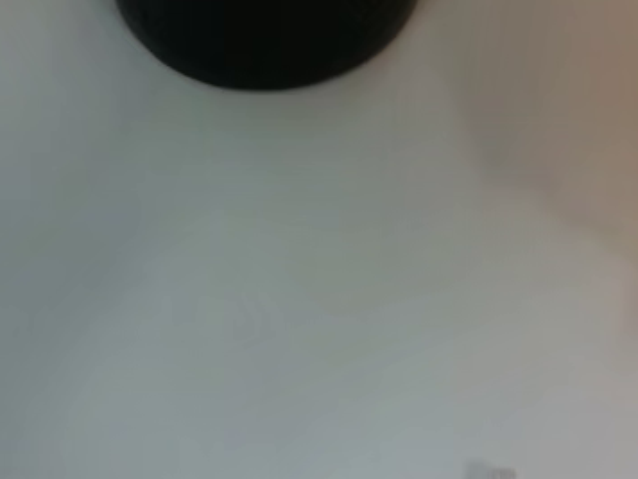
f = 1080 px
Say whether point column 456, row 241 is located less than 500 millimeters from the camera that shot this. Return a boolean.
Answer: True
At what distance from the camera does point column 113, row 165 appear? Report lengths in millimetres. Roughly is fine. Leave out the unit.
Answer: 254
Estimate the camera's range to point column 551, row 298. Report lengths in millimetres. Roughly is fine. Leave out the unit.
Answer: 240
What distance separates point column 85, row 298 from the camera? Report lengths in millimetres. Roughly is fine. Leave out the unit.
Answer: 236
